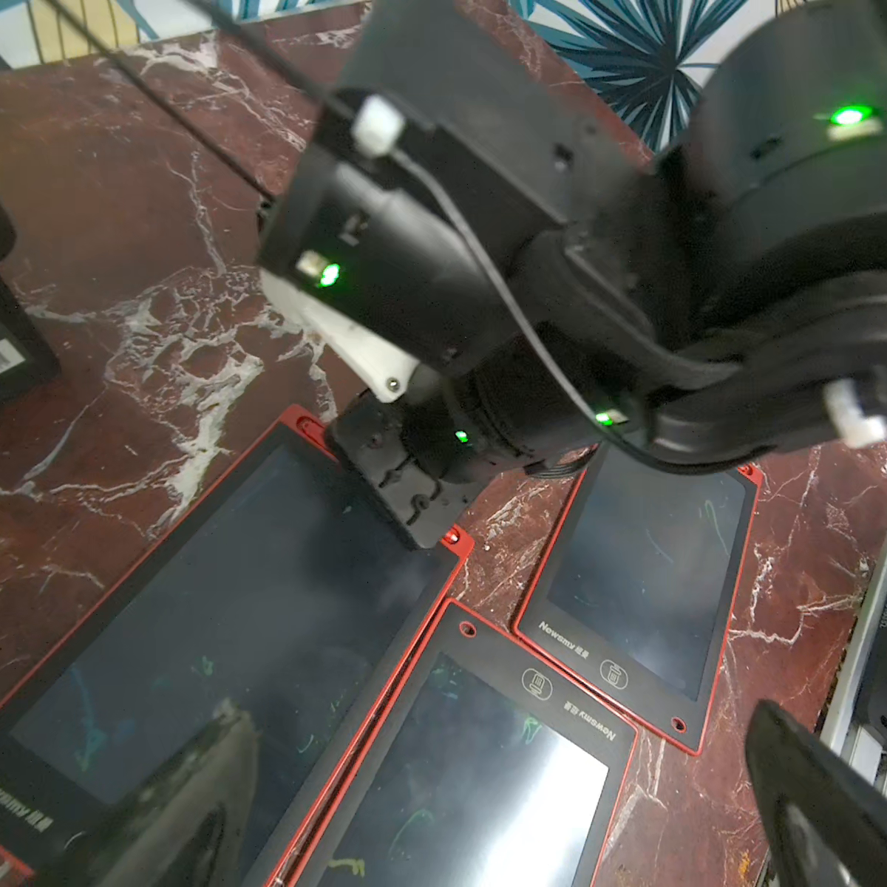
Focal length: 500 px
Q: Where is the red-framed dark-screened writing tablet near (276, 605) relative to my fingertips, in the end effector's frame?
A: left by 12.2 centimetres, down by 11.0 centimetres, forward by 14.3 centimetres
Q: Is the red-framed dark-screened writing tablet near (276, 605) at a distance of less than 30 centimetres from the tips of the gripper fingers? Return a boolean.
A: true
